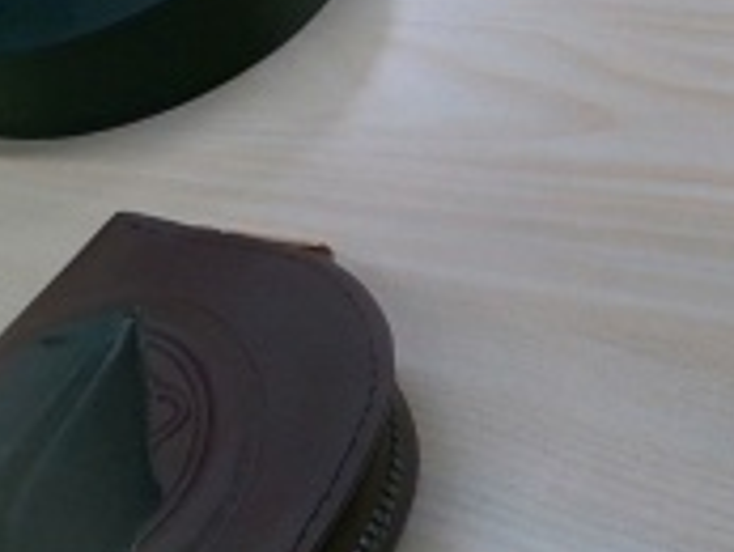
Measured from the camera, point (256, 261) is 173 millimeters away.
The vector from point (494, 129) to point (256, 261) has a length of 74 millimeters.
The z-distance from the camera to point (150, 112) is 252 millimeters.
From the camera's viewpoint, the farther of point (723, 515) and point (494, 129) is point (494, 129).
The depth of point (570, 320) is 179 millimeters.
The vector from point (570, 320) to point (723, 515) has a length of 47 millimeters.
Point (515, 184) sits 205 millimeters from the camera.
